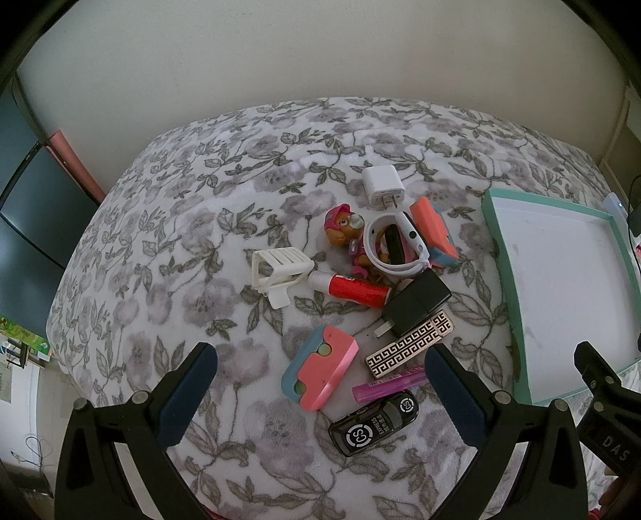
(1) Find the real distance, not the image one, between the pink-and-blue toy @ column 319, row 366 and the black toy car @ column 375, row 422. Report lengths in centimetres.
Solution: Roughly 6.2 cm.
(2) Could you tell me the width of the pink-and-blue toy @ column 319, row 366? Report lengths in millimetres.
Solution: Roughly 41 mm.
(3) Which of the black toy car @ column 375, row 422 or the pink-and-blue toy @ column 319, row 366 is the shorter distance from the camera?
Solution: The black toy car.
